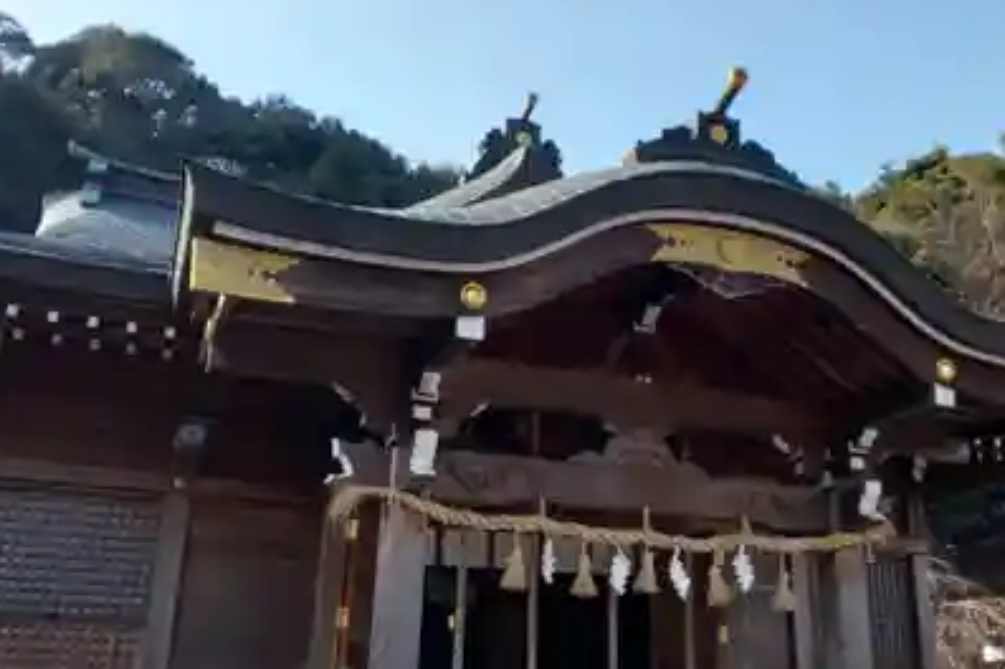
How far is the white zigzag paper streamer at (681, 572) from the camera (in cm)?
636.7
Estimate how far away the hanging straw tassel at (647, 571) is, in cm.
653.1
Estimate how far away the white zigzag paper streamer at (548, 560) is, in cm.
628.1
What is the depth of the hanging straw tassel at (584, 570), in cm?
641.4
